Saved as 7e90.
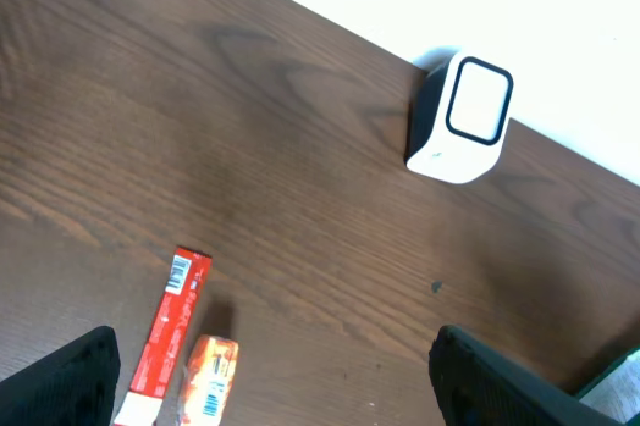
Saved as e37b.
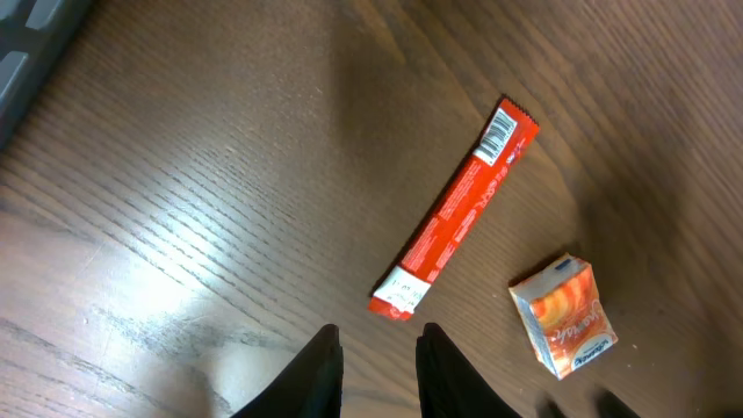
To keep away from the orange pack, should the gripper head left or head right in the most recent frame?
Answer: Left
